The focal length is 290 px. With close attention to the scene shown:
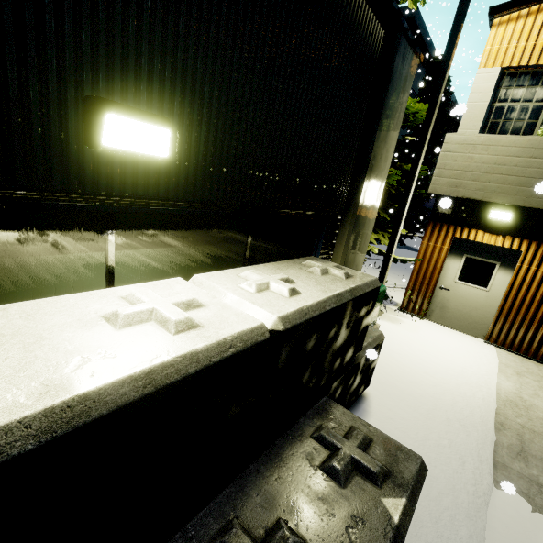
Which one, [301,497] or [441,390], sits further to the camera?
[441,390]

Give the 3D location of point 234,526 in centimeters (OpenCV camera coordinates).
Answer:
(-20, 136, 155)

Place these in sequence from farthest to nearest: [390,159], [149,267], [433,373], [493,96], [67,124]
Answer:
1. [493,96]
2. [433,373]
3. [390,159]
4. [149,267]
5. [67,124]

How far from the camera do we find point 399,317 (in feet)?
26.7

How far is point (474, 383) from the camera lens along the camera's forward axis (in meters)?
5.40

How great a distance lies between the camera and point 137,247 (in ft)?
7.72

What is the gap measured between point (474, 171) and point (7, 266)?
9028 mm

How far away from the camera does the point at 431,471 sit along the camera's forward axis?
338cm

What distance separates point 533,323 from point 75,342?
9.35 m

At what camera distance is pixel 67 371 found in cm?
111

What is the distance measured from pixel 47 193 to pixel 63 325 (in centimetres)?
83

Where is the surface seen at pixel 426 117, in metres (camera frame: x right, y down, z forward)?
(3.58, -3.53, 6.80)

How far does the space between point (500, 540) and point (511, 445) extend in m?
1.87

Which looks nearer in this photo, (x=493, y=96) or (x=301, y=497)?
(x=301, y=497)

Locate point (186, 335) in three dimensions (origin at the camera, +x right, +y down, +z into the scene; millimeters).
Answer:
(-431, 325, 1489)

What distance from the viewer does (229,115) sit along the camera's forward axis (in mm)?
2498

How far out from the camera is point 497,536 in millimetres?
2917

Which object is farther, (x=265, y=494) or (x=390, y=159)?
(x=390, y=159)

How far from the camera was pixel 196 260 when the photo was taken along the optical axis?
2.87 m

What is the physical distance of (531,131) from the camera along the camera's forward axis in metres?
6.87

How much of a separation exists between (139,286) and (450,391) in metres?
5.40

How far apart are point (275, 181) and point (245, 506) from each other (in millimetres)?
2810

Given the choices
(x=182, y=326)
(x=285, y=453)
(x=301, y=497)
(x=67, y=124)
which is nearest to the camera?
(x=182, y=326)
